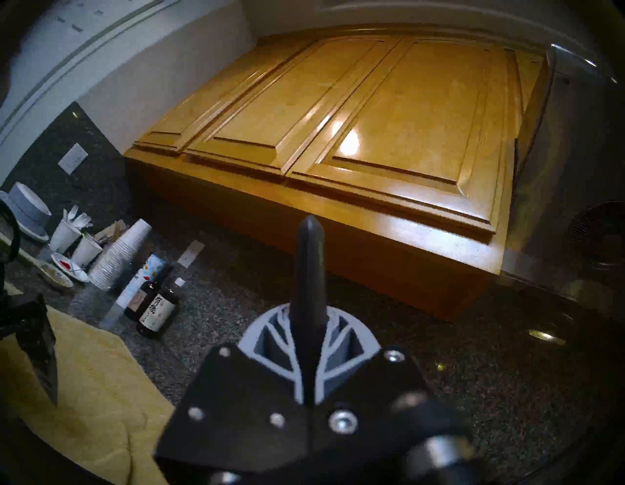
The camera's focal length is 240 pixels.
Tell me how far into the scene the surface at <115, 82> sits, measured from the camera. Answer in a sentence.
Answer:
From where the picture was taken, the surface at <115, 82> is about 75.7 centimeters away.
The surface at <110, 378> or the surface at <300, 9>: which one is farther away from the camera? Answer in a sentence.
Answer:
Comparing how far the surface at <110, 378> and the surface at <300, 9> are from the camera, the farther is the surface at <300, 9>.
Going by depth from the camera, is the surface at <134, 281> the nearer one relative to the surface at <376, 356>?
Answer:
no
